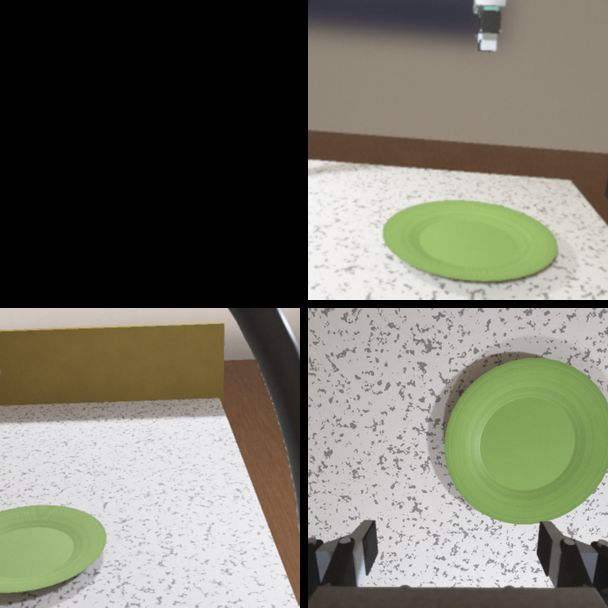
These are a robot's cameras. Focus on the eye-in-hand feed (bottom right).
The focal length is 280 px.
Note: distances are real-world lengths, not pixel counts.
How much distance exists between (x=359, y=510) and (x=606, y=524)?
391mm

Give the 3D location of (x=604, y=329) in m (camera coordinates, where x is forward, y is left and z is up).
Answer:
(0.364, -0.193, 0.170)

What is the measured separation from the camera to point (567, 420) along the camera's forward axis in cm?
39.2

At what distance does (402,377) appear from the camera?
14.99 inches

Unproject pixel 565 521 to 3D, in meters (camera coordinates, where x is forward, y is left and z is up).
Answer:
(0.438, -0.170, -0.101)

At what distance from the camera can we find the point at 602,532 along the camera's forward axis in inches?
17.46

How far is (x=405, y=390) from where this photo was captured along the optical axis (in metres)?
0.385

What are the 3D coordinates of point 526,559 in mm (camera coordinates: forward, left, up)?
(456, -113, -168)

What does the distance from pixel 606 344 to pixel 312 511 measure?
49.1 cm

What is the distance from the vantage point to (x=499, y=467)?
0.410 meters

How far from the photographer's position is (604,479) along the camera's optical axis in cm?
42.0

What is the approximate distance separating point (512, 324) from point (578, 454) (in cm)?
20.4

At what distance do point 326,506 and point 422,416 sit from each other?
20.6cm

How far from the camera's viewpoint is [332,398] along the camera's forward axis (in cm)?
38.8

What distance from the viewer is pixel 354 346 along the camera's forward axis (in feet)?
1.214

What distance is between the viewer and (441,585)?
18.49 inches
